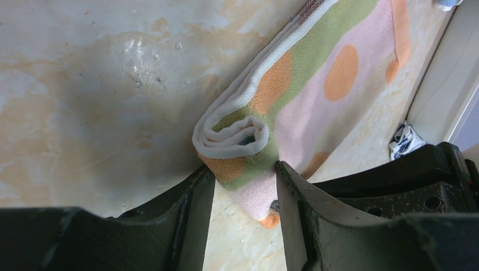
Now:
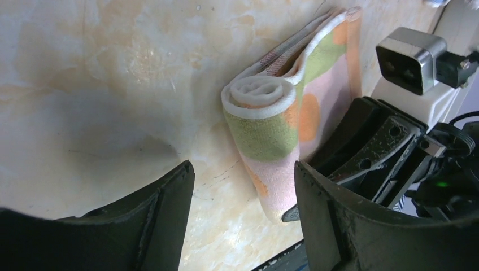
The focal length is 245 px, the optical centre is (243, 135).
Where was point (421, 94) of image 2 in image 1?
moved
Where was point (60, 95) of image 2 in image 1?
out of view
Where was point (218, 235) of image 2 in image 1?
out of view
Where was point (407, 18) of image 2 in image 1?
[414, 25]
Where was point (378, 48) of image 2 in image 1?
moved
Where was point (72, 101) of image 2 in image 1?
out of view
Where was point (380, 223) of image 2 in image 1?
on the gripper
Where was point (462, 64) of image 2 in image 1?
moved
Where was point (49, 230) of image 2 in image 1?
on the gripper
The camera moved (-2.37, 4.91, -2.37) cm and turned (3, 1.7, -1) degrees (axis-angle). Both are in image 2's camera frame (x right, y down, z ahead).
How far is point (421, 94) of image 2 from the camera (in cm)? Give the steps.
In image 1: it moved, so can't triangulate
Estimated depth ≈ 18.7 cm
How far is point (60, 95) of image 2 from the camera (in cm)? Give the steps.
In image 1: out of view, so can't triangulate
Estimated depth ≈ 9.8 cm
